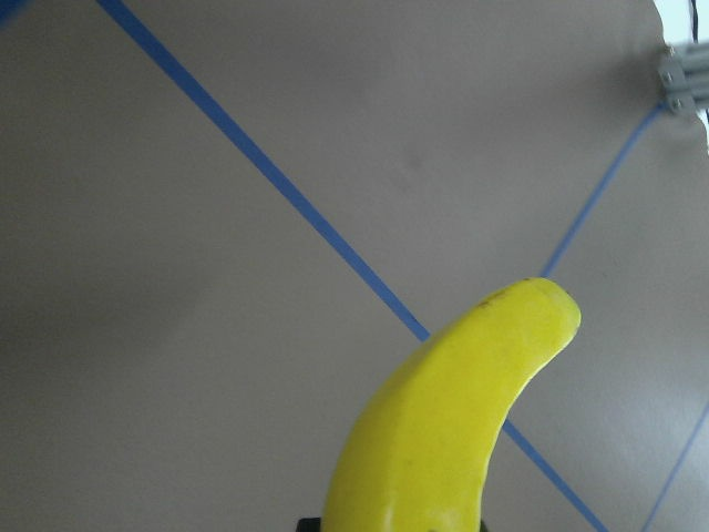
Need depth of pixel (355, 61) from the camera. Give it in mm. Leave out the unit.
344

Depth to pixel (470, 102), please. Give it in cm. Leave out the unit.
39.0

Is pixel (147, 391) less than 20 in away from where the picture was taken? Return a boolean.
True

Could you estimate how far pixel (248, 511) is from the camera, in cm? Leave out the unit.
32.1

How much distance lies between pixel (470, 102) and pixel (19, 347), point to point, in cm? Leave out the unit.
33.3

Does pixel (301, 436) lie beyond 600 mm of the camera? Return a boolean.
False

